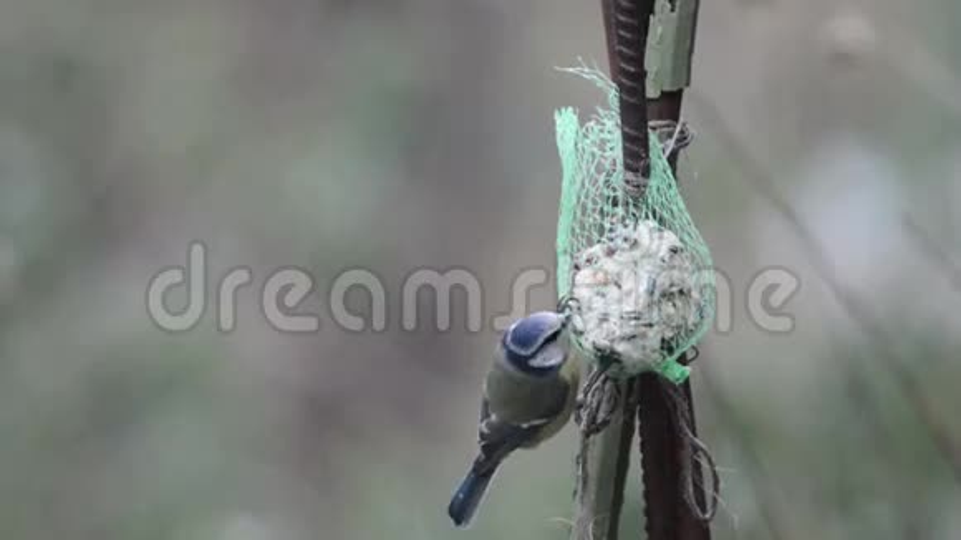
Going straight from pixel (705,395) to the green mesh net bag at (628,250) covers 30.0 cm.
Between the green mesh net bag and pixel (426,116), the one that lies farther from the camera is pixel (426,116).
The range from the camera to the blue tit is 93.6 cm.
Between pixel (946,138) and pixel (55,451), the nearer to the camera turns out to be pixel (946,138).
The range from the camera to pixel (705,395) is 111.6 cm.
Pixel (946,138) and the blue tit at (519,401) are 34.5 cm apart.
